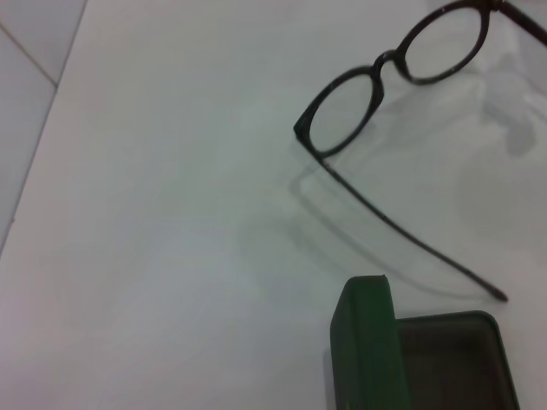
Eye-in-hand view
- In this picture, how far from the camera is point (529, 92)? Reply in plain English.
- Relative to the camera, point (529, 92) sits at a depth of 33.0 cm.
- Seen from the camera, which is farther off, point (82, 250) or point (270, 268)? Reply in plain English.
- Of point (82, 250) and point (270, 268), the one sitting further away is point (82, 250).
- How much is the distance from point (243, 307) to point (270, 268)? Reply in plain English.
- Point (243, 307) and point (270, 268) are 2.9 cm apart.
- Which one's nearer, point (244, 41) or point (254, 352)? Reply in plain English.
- Looking at point (244, 41) and point (254, 352), the camera sits closer to point (254, 352).
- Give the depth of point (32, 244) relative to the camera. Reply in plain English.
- From the viewpoint of this photo, point (32, 244) is 39.1 cm away.
